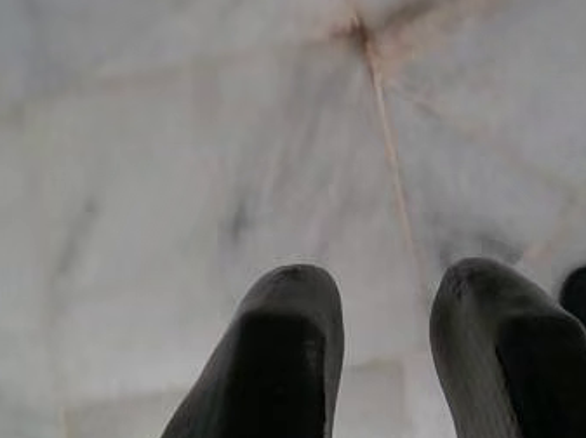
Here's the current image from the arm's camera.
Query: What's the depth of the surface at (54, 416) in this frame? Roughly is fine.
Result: 76 cm
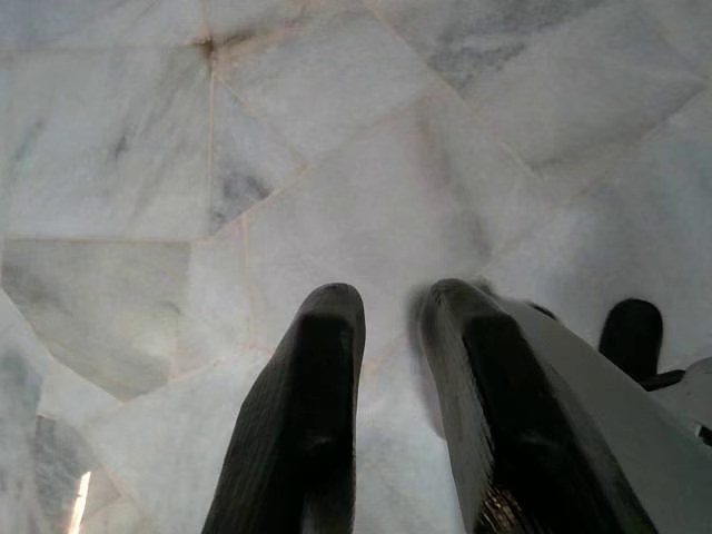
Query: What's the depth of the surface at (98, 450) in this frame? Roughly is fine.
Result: 73 cm
